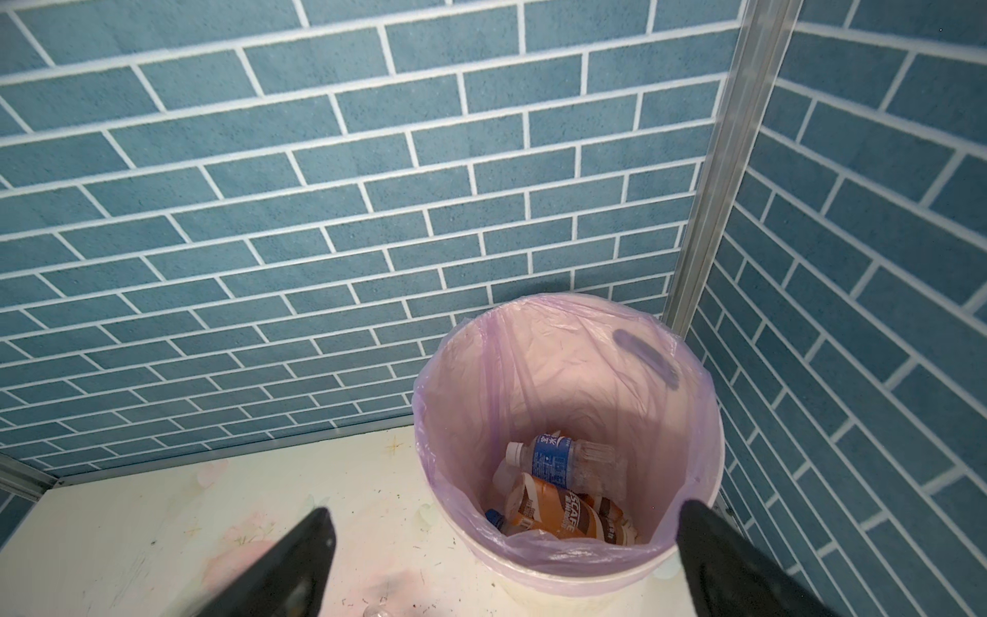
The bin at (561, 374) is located 0.369 m from the end effector's fingertips.
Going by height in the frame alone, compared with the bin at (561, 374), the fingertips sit lower.
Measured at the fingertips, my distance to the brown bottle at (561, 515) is 0.324 m.
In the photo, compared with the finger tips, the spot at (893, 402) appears higher.
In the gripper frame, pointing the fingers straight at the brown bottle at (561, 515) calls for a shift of 0.067 m to the right and 0.256 m down.
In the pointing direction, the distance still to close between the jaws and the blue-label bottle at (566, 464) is 0.246 m.
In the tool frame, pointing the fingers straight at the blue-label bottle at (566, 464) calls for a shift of 0.082 m to the right and 0.249 m down.
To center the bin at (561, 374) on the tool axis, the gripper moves 0.082 m to the right and 0.173 m down.
